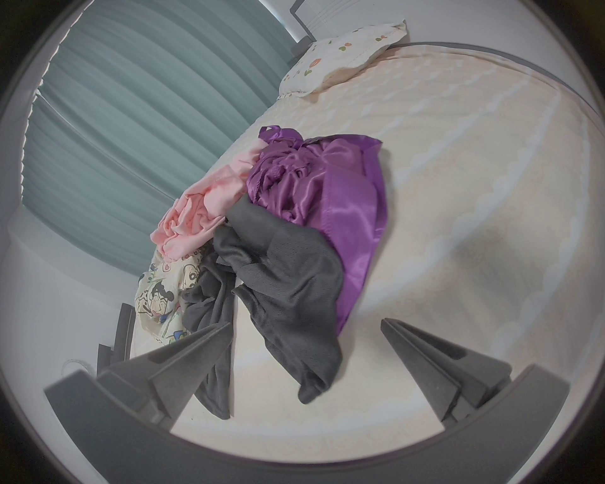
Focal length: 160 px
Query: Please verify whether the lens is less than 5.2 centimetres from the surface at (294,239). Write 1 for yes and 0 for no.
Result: 0
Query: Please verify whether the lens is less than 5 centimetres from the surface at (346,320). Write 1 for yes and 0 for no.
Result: 0
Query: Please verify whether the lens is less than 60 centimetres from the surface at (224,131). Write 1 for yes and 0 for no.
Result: 0
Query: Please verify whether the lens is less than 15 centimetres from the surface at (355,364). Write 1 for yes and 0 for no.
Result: 1
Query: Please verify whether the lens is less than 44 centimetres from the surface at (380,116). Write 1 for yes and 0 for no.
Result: 1
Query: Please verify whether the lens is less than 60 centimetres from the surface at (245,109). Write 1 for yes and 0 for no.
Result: 0
